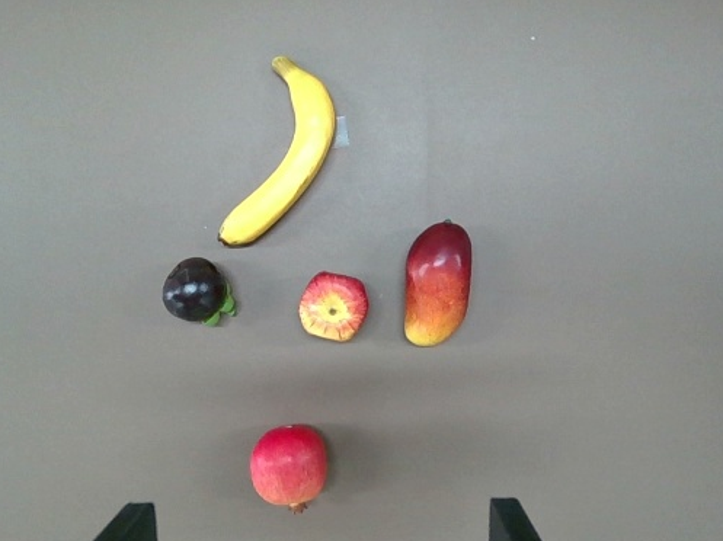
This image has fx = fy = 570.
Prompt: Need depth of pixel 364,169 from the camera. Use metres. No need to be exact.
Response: 0.58 m.

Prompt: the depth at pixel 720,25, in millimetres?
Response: 564 mm.

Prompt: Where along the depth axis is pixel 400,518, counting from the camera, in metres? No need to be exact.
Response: 0.60 m.

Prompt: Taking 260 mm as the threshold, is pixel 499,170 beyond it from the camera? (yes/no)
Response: Yes.

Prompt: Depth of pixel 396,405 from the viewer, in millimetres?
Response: 591 mm.

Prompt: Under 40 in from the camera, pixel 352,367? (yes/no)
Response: Yes.

